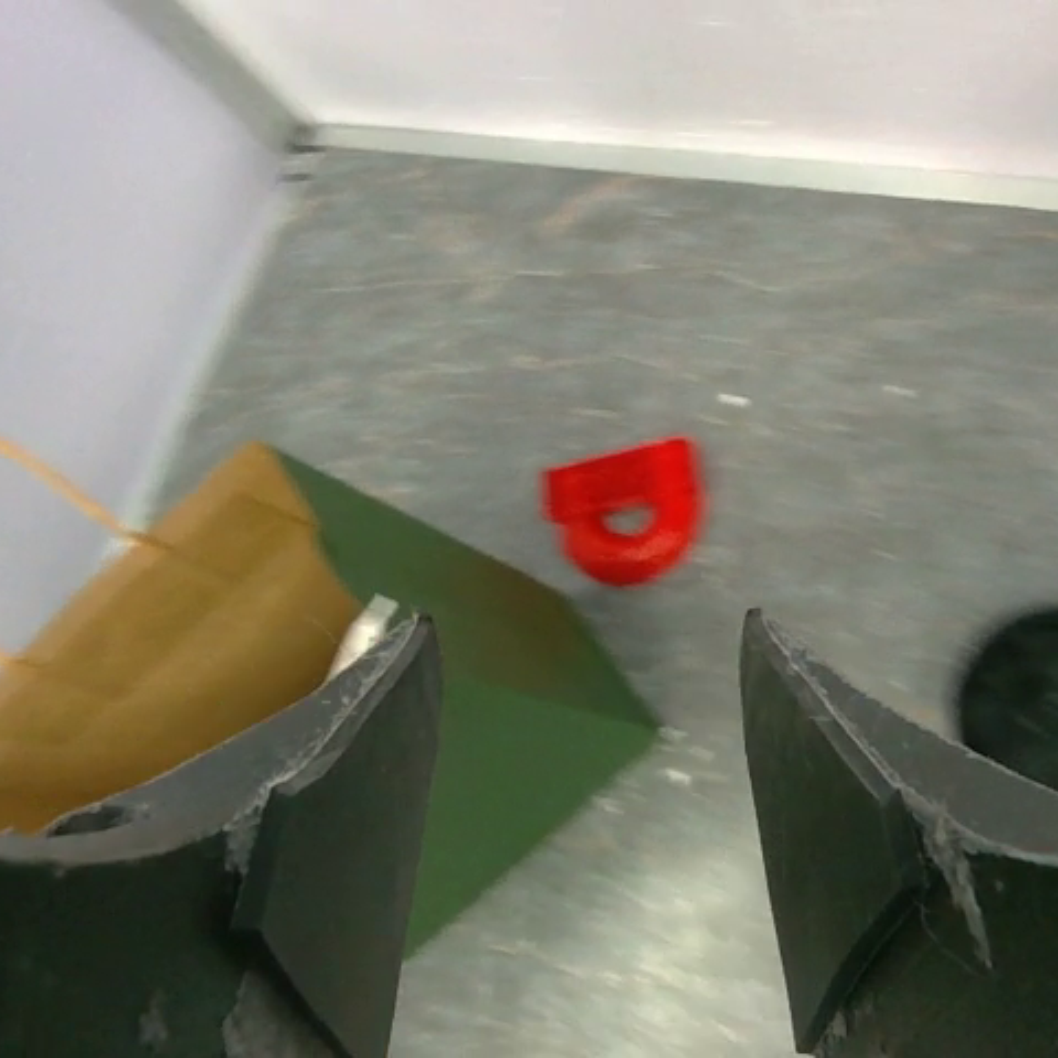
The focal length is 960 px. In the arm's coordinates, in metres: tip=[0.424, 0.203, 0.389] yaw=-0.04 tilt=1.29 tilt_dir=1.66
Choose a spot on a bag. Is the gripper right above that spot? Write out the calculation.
Bag: pixel (192, 640)
Going straight down, the gripper lands at: (905, 822)
Gap right in the image ≈ -0.268 m
Gap up in the image ≈ 0.069 m
Image right, in the arm's axes = (cos(yaw), sin(yaw)) = (cos(-0.04), sin(-0.04)) = (0.999, -0.040)
Image up, in the arm's axes = (-sin(yaw), cos(yaw)) = (0.040, 0.999)
Move = gap right · image right + gap up · image up = -0.268 · (0.999, -0.040) + 0.069 · (0.040, 0.999) = (-0.265, 0.080) m
New position = tip + move = (0.424, 0.203) + (-0.265, 0.080) = (0.159, 0.283) m
Distance to move = √((-0.265)² + 0.080²) = 0.277 m
Lined up (within 0.02 m)? 0.277 ≥ 0.02, so no
